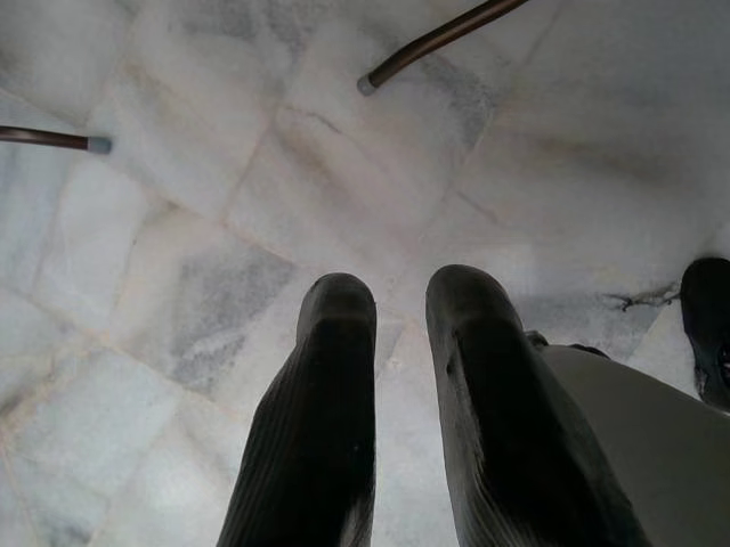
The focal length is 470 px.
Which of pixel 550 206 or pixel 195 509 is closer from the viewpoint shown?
pixel 550 206

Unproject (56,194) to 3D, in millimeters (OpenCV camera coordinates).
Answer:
(-499, -124, 742)

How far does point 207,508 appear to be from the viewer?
2.323 ft

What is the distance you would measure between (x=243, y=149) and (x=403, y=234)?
0.869 feet

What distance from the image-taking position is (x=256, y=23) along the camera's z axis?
2.195 feet

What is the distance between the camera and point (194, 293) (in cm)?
69.9

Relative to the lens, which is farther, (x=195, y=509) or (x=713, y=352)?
(x=195, y=509)

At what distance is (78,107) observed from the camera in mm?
734

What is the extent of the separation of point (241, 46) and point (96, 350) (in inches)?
20.45

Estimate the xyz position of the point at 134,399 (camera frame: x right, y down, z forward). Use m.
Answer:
(-0.365, 0.200, 0.724)

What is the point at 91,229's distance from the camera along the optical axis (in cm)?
73.0

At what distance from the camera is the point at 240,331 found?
2.259 ft

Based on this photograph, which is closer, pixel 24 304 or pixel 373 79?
pixel 373 79

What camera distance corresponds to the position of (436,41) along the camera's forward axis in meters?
0.615

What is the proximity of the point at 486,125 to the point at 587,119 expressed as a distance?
128 millimetres

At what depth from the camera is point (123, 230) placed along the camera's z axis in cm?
71.8

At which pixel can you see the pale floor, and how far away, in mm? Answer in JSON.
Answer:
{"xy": [205, 182], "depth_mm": 690}

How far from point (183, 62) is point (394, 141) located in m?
0.344
